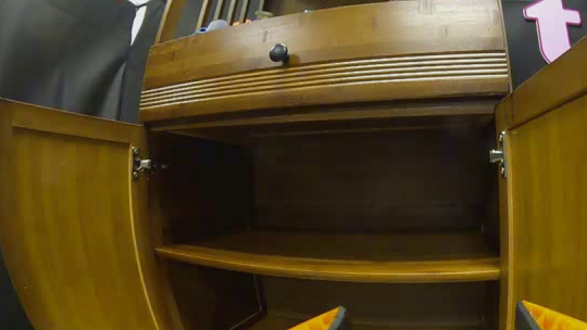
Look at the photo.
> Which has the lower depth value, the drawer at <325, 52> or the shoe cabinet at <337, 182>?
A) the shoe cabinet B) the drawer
B
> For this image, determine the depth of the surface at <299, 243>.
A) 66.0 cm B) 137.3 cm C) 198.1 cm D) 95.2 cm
A
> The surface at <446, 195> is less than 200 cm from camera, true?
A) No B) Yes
B
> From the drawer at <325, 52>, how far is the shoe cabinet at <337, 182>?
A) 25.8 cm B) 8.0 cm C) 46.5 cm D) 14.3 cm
C
